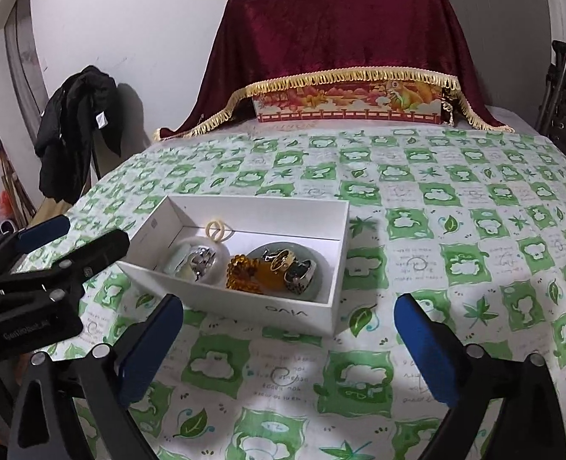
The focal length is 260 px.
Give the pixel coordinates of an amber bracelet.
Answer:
[249, 274]

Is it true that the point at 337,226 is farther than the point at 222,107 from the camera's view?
No

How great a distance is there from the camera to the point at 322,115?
49.3 cm

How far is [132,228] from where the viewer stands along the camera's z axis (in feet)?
0.97

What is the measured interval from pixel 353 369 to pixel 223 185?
0.900ft

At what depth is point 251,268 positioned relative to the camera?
191 millimetres

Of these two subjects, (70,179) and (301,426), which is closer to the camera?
(301,426)

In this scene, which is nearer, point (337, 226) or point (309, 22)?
point (337, 226)

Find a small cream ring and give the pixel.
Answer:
(216, 231)

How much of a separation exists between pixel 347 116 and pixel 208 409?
51.9 cm

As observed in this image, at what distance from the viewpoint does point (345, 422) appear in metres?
0.12

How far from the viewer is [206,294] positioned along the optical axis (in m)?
0.17

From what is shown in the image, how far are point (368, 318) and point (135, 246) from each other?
20.8 cm

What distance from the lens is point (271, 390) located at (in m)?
0.14

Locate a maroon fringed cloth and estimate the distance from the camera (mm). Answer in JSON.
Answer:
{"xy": [345, 35], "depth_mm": 356}

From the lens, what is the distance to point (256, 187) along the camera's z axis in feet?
1.03

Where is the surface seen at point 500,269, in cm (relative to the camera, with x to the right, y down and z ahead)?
(18.5, 3.5, 16.0)

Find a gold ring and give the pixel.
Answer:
[283, 260]

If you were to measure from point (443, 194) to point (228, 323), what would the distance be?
0.819ft

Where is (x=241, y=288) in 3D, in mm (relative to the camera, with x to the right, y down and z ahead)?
(-30, 43, 183)

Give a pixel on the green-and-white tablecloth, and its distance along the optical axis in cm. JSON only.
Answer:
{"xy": [458, 244], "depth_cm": 19.0}

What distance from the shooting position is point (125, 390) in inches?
2.14

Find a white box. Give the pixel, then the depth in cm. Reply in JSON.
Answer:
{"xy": [274, 312], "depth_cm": 15.5}
